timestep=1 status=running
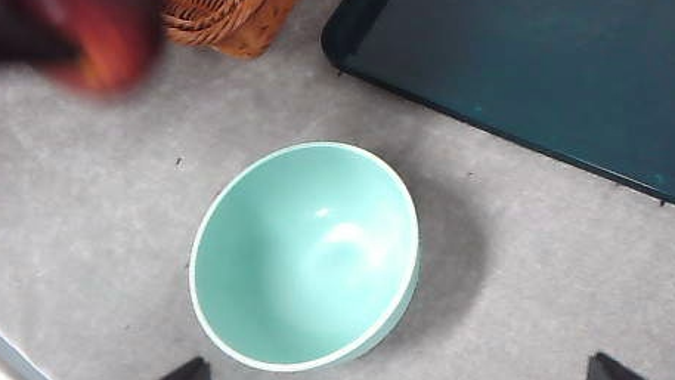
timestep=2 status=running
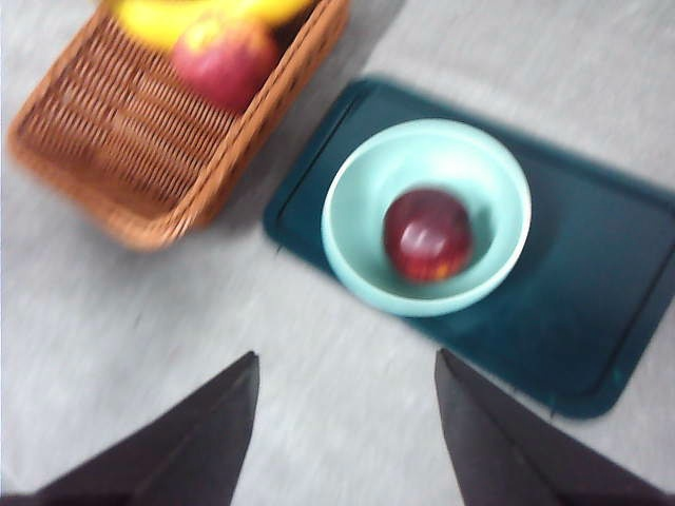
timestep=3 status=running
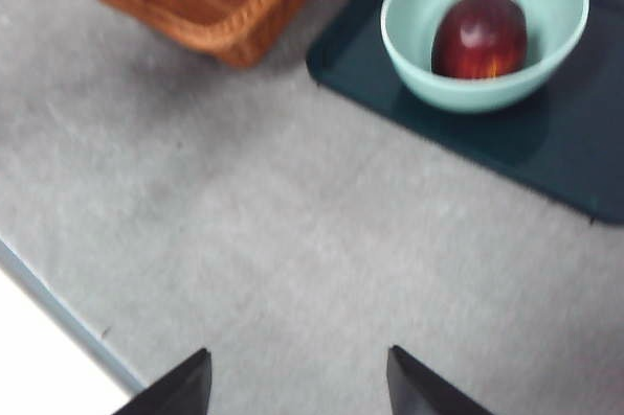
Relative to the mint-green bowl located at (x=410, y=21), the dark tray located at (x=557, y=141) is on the right in the image.
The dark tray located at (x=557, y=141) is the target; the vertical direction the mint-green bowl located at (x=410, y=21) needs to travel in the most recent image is down.
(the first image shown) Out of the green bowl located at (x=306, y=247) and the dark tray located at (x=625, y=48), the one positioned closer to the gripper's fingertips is the green bowl.
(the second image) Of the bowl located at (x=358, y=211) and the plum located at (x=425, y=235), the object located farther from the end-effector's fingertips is the bowl.
